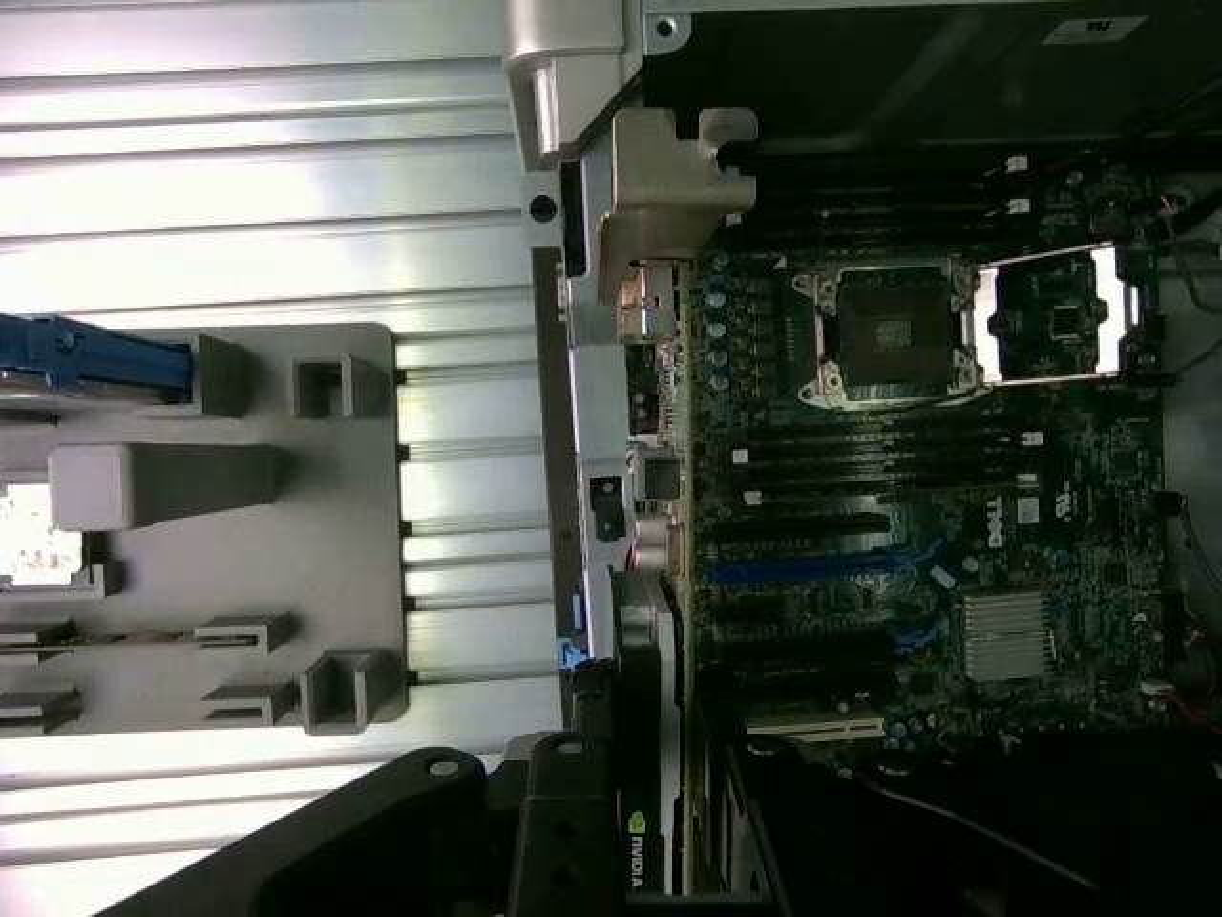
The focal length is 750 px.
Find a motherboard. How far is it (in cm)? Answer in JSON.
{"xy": [919, 430], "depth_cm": 38.4}
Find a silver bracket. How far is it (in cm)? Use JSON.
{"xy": [673, 199], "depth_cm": 12.9}
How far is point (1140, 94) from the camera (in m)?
0.331
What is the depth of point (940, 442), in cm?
38.5
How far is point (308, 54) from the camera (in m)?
0.384
